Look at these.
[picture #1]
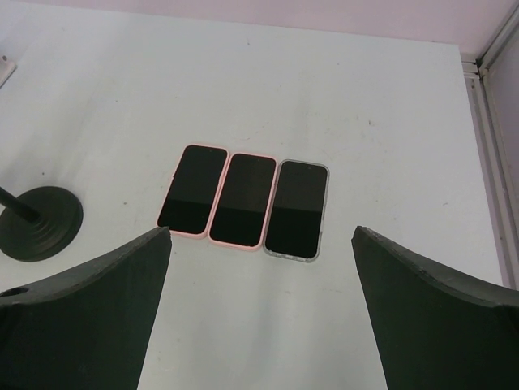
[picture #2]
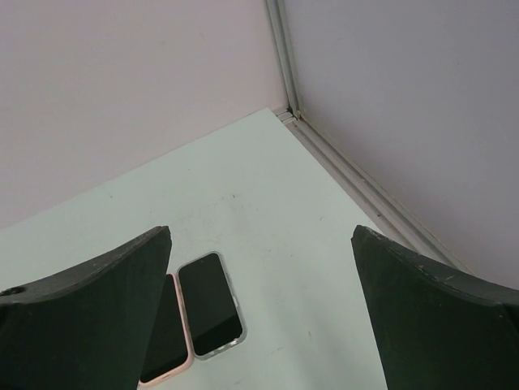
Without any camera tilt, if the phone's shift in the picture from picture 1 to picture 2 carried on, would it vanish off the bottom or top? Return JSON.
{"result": "bottom"}
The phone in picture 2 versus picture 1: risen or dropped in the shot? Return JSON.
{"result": "dropped"}
